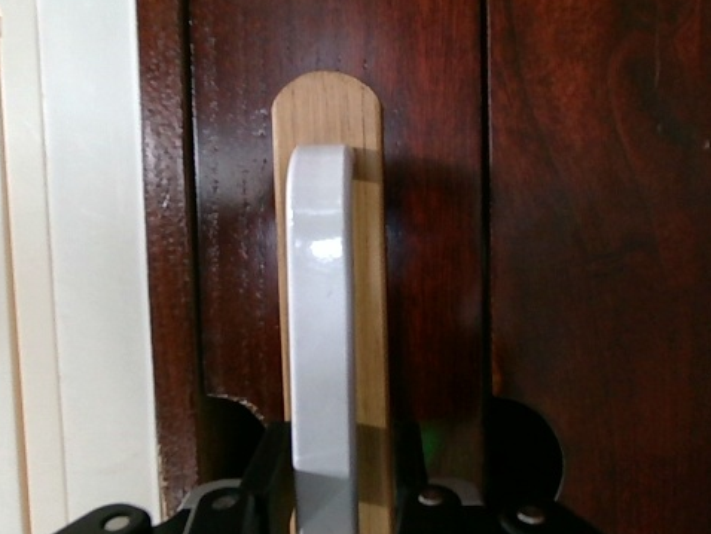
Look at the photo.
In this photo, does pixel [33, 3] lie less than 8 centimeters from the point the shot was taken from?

nope

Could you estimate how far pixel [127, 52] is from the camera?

The estimated depth of pixel [127, 52] from the camera is 15.9 centimeters.

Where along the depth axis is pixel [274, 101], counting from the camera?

The photo places pixel [274, 101] at a depth of 15.6 centimeters.

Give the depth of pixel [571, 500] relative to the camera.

The camera sees pixel [571, 500] at a depth of 16.4 centimeters.

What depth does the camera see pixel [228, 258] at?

The camera's distance to pixel [228, 258] comes out to 16.4 centimeters.

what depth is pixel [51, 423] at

Pixel [51, 423] sits 17.6 centimeters from the camera.

